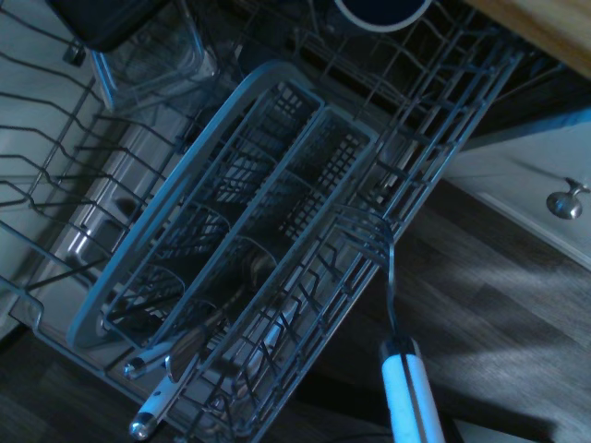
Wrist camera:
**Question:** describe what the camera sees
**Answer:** An open dishwasher rack seen from above in dim bluish light, with a cutlery basket, a few dishes and a light-handled utensil held over the rack's edge.

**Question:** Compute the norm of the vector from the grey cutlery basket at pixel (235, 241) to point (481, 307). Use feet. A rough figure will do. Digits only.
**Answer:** 3

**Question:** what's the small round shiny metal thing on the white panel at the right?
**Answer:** a cabinet or drawer knob

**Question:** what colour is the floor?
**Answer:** dark grey-brown

